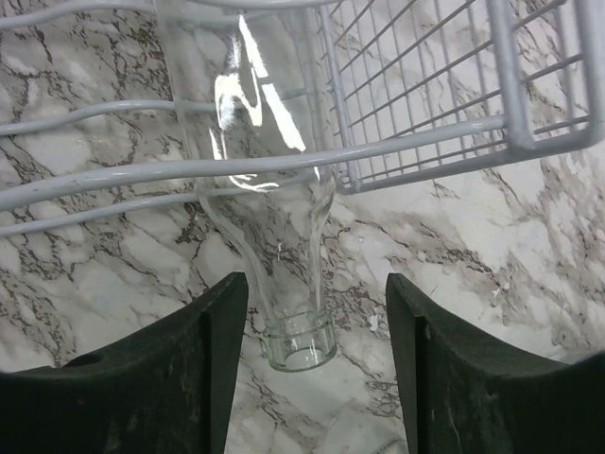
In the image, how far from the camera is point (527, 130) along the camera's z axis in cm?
9.2

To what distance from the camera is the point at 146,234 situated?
19.1cm

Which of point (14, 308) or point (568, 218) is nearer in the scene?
point (14, 308)

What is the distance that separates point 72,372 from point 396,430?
0.680ft

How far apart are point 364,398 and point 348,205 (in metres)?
0.106

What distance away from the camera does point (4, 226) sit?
0.175 meters

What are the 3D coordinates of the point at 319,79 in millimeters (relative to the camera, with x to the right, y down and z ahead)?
(9, -76, 213)

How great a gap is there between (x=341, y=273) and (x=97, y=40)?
0.516 ft

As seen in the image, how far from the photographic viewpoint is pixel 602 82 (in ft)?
0.237

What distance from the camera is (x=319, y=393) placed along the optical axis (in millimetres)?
214

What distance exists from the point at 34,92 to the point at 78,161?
32 millimetres

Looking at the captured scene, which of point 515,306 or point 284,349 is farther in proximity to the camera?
point 515,306

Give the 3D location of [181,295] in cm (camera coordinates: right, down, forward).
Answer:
(-5.6, 3.2, 19.5)

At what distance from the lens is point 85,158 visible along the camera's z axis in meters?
0.184

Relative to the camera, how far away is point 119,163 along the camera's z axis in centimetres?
18.8

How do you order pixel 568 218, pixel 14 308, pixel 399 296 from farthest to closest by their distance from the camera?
1. pixel 568 218
2. pixel 14 308
3. pixel 399 296

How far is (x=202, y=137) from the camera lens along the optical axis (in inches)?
7.61
